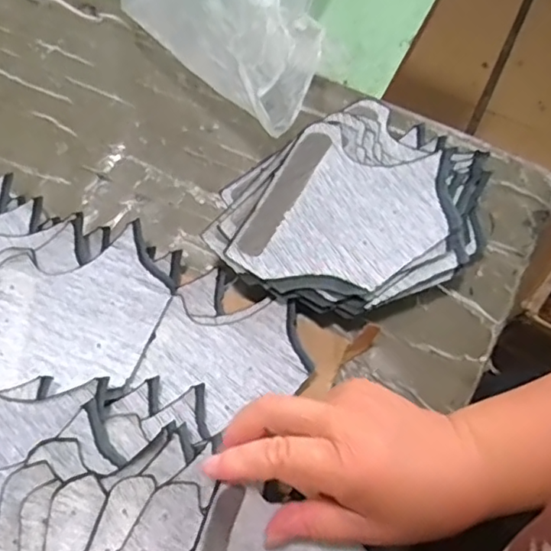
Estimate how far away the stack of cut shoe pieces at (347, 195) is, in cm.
37.3
